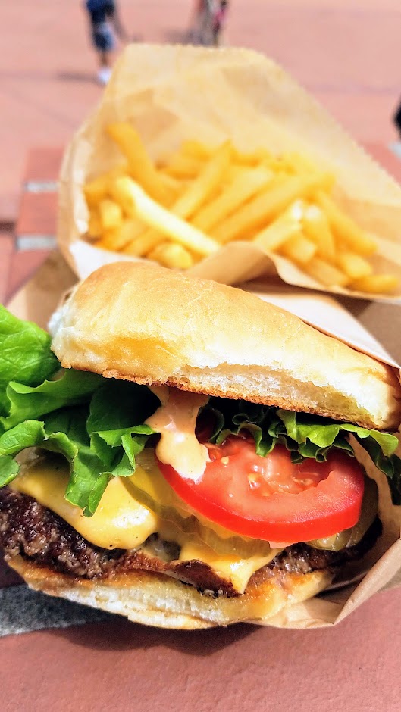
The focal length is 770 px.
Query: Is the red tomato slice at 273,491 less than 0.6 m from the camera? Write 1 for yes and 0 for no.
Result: 1
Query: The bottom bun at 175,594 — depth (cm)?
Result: approx. 24.4 cm
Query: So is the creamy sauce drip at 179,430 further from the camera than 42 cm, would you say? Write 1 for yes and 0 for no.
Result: 0
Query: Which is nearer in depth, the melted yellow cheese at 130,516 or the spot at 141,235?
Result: the melted yellow cheese at 130,516
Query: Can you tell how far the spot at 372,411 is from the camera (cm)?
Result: approx. 23.4 cm
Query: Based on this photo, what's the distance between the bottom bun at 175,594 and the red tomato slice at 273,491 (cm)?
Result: approx. 4.6 cm
